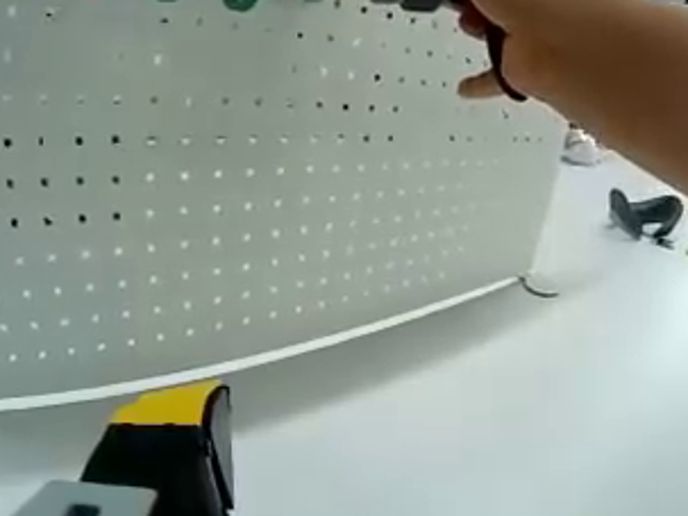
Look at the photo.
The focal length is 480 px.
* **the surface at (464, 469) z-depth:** 33.9 cm.
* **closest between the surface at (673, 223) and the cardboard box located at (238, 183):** Not in view.
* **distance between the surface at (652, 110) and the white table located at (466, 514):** 28.9 cm.
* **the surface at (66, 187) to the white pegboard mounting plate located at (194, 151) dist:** 9.6 cm.
